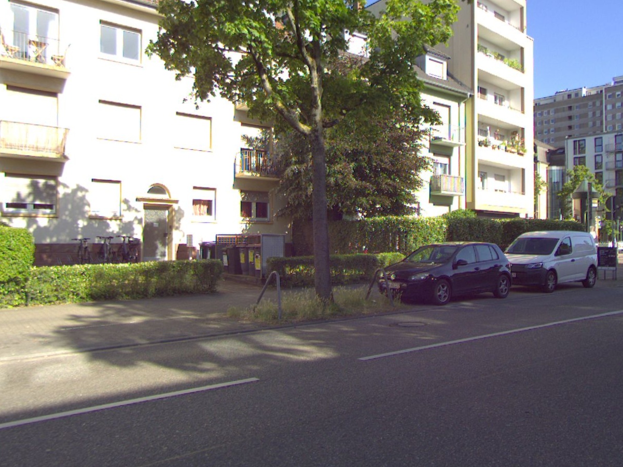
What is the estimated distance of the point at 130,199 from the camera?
1995cm

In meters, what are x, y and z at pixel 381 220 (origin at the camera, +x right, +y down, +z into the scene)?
(2.68, -0.51, 19.98)

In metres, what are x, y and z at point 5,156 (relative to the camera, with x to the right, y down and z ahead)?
(-10.62, -2.58, 17.27)

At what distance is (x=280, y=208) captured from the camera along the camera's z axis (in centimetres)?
2438

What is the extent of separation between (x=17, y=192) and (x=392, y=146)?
553 inches

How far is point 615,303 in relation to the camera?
11.6m

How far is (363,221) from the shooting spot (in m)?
20.5

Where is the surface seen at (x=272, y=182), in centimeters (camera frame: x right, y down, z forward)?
(-187, -231, 2415)

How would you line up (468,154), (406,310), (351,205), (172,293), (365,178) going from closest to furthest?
1. (406,310)
2. (172,293)
3. (365,178)
4. (351,205)
5. (468,154)

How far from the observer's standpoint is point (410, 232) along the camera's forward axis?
19185 millimetres

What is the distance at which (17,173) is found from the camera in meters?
17.7

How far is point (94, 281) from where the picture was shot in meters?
12.2

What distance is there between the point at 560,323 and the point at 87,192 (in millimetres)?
16608

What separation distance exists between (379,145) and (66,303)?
13657 millimetres

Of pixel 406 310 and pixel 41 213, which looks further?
pixel 41 213

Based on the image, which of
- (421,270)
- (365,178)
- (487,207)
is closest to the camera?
(421,270)

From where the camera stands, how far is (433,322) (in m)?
9.25

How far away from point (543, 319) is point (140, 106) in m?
16.7

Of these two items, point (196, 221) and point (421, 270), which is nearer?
point (421, 270)

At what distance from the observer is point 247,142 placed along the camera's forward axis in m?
23.5

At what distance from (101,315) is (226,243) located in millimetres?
8119

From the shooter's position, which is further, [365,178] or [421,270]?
[365,178]

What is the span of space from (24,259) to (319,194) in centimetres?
652
